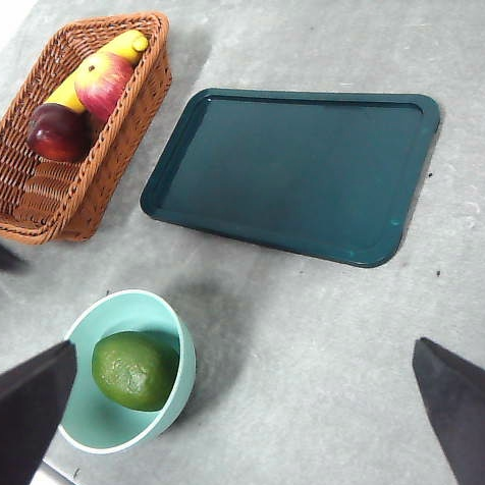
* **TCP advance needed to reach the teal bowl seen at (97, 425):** 0.176 m.
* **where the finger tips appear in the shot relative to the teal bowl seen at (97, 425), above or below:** Above.
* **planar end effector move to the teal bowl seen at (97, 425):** 0.113 m left, then 0.186 m down.
